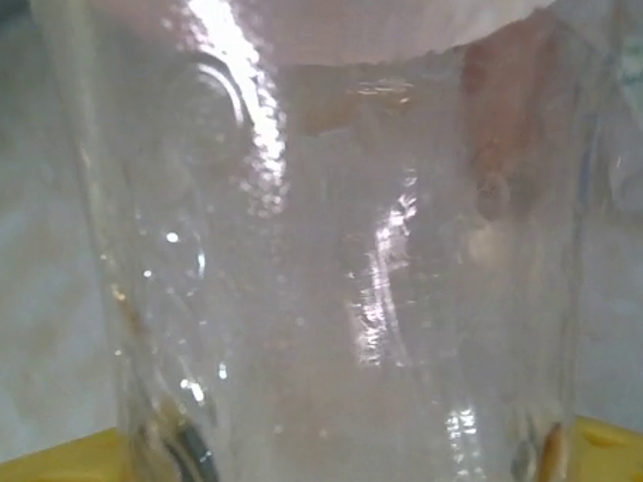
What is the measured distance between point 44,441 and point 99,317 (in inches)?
2.76

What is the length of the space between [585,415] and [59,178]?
37.1cm

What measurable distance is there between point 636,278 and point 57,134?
416 mm

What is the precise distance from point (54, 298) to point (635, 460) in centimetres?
34.4

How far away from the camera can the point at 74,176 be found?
408 millimetres

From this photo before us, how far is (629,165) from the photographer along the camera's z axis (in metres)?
0.261

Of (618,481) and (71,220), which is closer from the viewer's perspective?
(618,481)

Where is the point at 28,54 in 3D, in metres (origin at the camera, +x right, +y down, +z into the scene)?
(-0.265, -0.170, 0.517)

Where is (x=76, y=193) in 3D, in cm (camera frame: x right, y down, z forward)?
(-17.0, -3.3, 39.8)

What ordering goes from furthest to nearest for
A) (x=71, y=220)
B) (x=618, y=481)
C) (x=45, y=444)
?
(x=71, y=220)
(x=45, y=444)
(x=618, y=481)

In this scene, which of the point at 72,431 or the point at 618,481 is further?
the point at 72,431

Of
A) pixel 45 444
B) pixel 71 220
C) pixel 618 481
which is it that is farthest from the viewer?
pixel 71 220

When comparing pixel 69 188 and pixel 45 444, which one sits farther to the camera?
pixel 69 188

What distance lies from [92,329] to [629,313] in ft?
0.961

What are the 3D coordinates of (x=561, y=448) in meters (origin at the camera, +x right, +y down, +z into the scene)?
(0.035, 0.030, 0.078)

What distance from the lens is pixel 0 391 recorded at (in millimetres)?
318

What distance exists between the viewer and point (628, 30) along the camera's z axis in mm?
383

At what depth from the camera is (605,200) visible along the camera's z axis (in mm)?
308

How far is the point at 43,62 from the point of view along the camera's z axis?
1.653ft

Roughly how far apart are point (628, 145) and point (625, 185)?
23 millimetres

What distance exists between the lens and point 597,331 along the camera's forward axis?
267 millimetres

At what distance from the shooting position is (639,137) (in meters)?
0.256

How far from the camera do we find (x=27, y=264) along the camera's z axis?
368 mm
